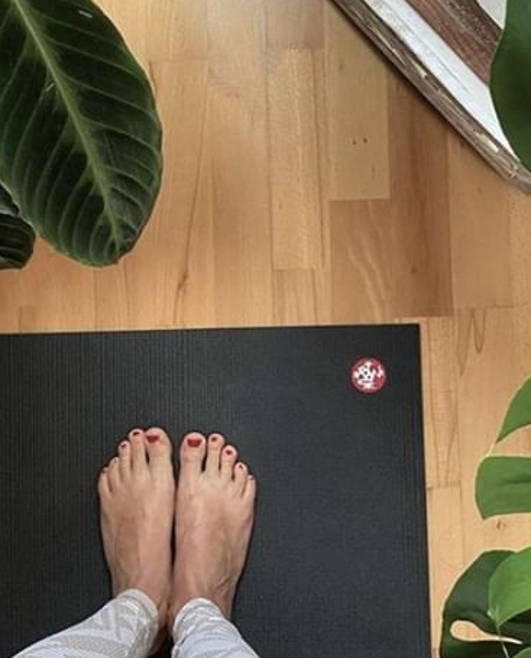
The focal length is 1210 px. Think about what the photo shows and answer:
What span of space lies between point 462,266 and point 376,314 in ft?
0.36

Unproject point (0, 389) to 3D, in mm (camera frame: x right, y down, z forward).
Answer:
(-296, 67, 1372)

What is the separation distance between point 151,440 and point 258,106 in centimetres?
39

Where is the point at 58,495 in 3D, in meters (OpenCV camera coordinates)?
(-0.23, 0.19, 1.38)

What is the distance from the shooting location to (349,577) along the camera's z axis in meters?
1.35

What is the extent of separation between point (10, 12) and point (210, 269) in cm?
59

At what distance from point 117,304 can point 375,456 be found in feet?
1.09

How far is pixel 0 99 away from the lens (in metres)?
0.79

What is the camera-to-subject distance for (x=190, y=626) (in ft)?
4.29

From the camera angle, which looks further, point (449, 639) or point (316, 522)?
point (316, 522)

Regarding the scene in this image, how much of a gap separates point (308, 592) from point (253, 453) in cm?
16

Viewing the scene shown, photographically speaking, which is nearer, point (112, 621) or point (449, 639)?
point (449, 639)

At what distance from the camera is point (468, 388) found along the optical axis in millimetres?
1345

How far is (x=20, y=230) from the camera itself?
103 cm

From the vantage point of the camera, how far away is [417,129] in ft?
4.38

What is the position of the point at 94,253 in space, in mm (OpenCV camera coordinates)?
(-122, -54, 872)

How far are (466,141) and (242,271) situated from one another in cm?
29

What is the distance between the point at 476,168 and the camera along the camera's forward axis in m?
1.34

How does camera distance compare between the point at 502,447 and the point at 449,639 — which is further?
the point at 502,447

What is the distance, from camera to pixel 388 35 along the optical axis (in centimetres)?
117

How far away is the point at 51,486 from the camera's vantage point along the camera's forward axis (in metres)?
1.38
